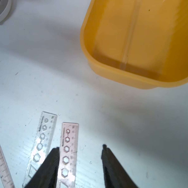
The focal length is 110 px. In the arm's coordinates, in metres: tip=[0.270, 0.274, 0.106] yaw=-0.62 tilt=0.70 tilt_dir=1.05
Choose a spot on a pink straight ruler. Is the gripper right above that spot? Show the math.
Pink straight ruler: pixel (72, 138)
Going straight down, the gripper lands at: (84, 136)
Error right in the picture ≈ -0.021 m
Error up in the picture ≈ -0.003 m
Picture right, in the arm's axes = (cos(yaw), sin(yaw)) = (cos(-0.62), sin(-0.62)) = (0.814, -0.581)
Picture up, in the arm's axes = (-sin(yaw), cos(yaw)) = (0.581, 0.814)
Move = error right × picture right + error up × picture up = -0.021 × (0.814, -0.581) + (-0.003) × (0.581, 0.814) = (-0.019, 0.010) m
Target = tip + move = (0.270, 0.274) + (-0.019, 0.010) = (0.251, 0.284) m
Distance to move = √((-0.019)² + 0.010²) = 0.021 m
Lined up (within 0.02 m)? 0.021 ≥ 0.02, so no
